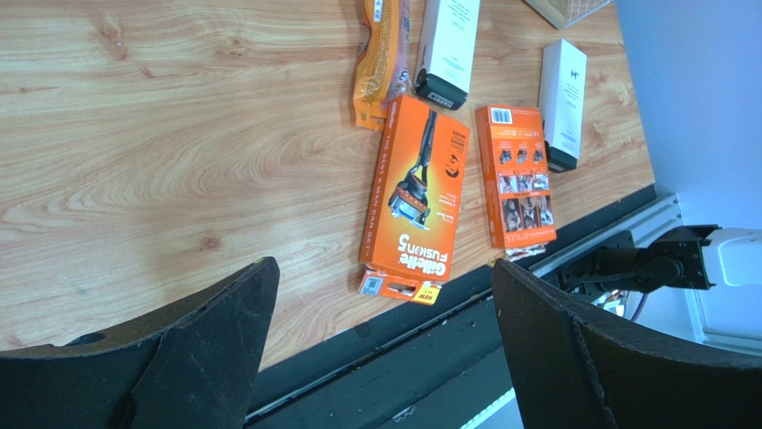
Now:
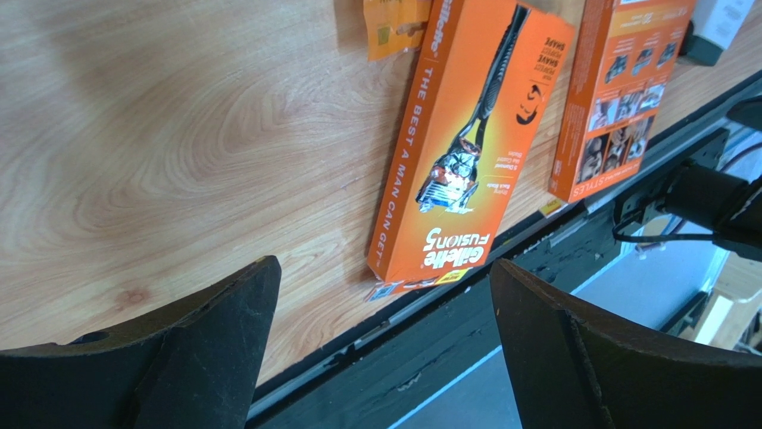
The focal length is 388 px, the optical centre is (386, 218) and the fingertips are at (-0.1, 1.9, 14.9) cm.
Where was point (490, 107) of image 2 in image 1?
[427, 160]
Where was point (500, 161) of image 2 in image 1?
[442, 197]
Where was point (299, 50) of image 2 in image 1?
[322, 123]
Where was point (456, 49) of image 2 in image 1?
[400, 125]
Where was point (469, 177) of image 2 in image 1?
[422, 201]
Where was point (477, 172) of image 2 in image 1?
[427, 200]
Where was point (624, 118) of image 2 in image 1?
[525, 191]
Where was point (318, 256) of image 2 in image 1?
[327, 250]
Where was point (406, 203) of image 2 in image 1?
[381, 207]
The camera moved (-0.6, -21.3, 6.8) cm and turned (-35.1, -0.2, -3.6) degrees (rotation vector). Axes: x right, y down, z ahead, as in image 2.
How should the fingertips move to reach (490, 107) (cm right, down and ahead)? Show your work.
In image 1: (427, 160)
Lens distortion: small
Corrected for the turn = (427, 160) rotated by (35.1, 0.2, 3.6) degrees = (458, -147)
Parallax in y = -147 - 107 = -254 px
Pixels from centre = -147 - 218 = -365 px
Depth = (focal length * move down - pixels from centre * move ahead) / parallax = (388 * (-21.3) - (-365) * 6.8) / (-254) = (-8264.4 - (-2482)) / (-254) = -5782.4 / (-254) = 22.8 cm
Right of the camera = (x - centre x) * depth / focal length = (490 - 386) * 22.8 / 388 = 6.1 cm
Down from the camera = (y - centre y) * depth / focal length = (107 - 218) * 22.8 / 388 = -6.5 cm
Offset = (right, down, depth) - fingertips = (6.1, -6.5, 22.8) - (-0.1, 1.9, 14.9) = (6.2, -8.4, 7.9) cm
Between the fingers? no
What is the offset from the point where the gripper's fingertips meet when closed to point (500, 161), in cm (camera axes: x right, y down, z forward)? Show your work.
In image 1: (442, 197)
Lens distortion: small
Corrected for the turn = (442, 197) rotated by (35.1, 0.2, 3.6) degrees = (469, -82)
Parallax in y = -82 - 161 = -243 px
Pixels from centre = -82 - 218 = -300 px
Depth = (focal length * move down - pixels from centre * move ahead) / parallax = (388 * (-21.3) - (-300) * 6.8) / (-243) = (-8264.4 - (-2040)) / (-243) = -6224.4 / (-243) = 25.6 cm
Right of the camera = (x - centre x) * depth / focal length = (500 - 386) * 25.6 / 388 = 7.5 cm
Down from the camera = (y - centre y) * depth / focal length = (161 - 218) * 25.6 / 388 = -3.8 cm
Offset = (right, down, depth) - fingertips = (7.5, -3.8, 25.6) - (-0.1, 1.9, 14.9) = (7.6, -5.7, 10.7) cm
Between the fingers? no
